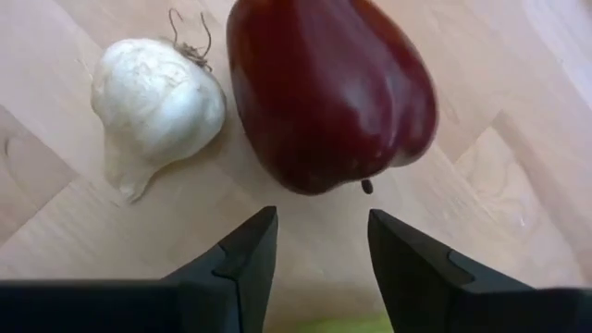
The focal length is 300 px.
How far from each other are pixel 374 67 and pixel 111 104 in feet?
0.279

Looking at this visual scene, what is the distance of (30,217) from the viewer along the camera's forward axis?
13.1 cm

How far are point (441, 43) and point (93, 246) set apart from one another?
0.208 meters

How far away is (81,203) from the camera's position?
0.135 m

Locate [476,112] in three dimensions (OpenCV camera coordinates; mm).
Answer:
(105, -33, 175)

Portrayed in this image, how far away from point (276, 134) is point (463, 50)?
0.465ft

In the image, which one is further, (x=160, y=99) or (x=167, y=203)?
(x=167, y=203)

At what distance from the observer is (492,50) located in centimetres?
17.6

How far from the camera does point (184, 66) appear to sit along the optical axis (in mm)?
106

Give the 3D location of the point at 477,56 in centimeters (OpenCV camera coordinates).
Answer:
(10.5, -6.5, 17.4)

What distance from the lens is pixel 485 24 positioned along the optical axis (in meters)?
0.174

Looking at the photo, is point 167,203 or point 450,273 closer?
point 450,273

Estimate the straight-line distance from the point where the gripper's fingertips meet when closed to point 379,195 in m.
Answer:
0.065

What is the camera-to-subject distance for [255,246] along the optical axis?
7.3 cm

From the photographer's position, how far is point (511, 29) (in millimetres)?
178

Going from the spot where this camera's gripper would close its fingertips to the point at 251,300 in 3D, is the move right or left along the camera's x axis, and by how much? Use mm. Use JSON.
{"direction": "left", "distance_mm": 21}

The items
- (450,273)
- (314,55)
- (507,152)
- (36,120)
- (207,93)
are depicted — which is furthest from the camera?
(507,152)

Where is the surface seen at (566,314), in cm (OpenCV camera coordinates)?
(3.4, 1.8, 3.7)

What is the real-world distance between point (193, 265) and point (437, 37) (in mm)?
173

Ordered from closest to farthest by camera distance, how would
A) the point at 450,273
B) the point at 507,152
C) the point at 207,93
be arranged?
the point at 450,273, the point at 207,93, the point at 507,152

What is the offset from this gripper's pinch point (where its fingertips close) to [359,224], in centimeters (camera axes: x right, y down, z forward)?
(2.3, 1.2, 5.3)

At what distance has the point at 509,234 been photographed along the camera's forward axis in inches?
7.19

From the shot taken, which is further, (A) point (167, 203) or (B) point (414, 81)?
(A) point (167, 203)

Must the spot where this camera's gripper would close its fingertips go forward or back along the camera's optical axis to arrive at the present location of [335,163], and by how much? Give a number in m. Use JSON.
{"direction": "back", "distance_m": 0.022}

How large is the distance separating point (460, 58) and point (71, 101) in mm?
201

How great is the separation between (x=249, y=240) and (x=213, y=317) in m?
0.031

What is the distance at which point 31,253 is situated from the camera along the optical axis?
5.17 inches
